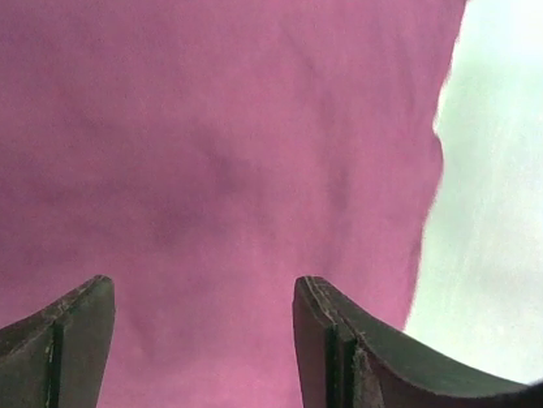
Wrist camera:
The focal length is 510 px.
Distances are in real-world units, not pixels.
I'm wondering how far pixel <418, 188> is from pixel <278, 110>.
Looks like 3.6 in.
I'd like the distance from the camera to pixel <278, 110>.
Somewhere near 7.5 in.
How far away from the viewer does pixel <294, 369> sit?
Maybe 9.5 in.
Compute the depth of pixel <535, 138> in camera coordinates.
About 10.0 in from the camera.
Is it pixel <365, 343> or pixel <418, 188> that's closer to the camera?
The nearer one is pixel <365, 343>.
